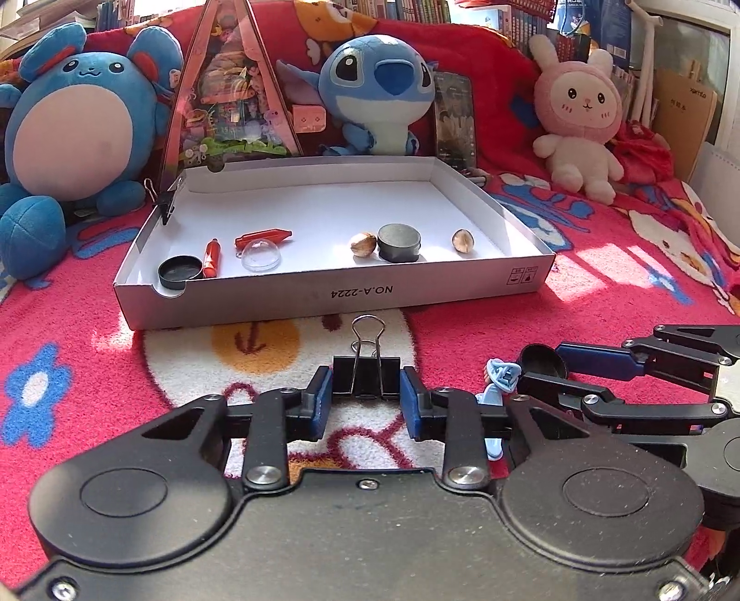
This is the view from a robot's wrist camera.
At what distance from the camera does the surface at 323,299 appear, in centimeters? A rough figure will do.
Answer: 20
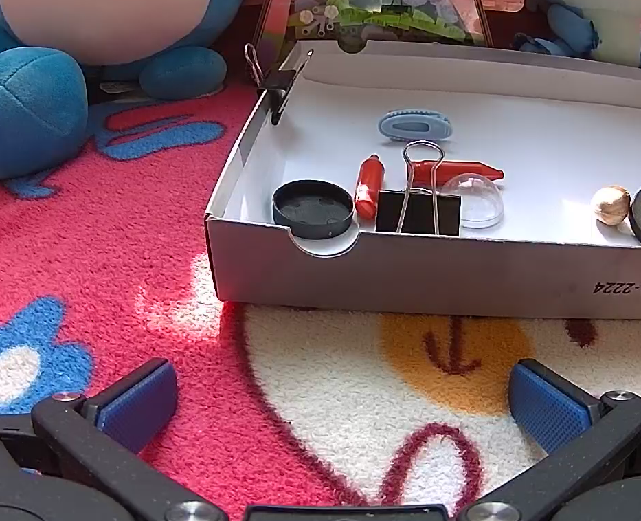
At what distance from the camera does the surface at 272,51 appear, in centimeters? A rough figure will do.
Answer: 35
